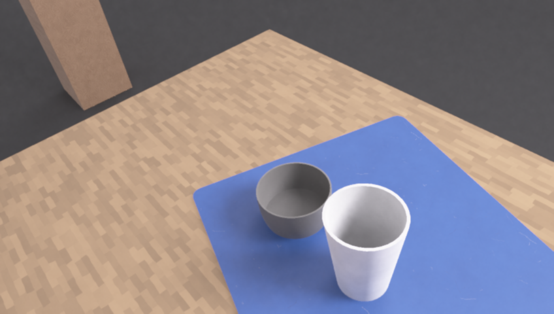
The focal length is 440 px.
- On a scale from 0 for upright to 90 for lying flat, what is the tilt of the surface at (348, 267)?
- 6 deg.
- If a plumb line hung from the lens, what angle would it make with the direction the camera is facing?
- 48 deg.
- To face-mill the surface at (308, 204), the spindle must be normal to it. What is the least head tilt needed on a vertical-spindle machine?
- 0 deg.
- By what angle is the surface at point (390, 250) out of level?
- 84 deg.
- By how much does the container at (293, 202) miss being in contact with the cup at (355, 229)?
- 4.3 cm.
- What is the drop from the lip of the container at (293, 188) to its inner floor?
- 4.4 cm.
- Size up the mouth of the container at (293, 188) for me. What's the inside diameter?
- 9.2 cm.
